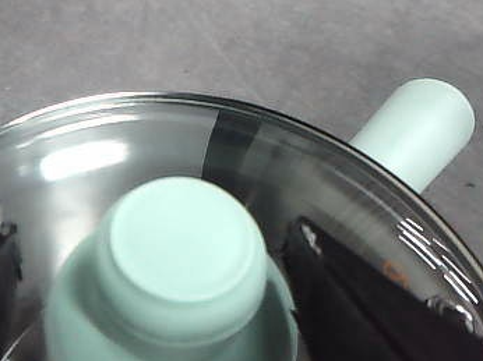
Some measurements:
Operator: Straight-line distance, gripper fingertips to the lid knob at pixel 173,271? Tell me briefly.
Robot: approx 0.019 metres
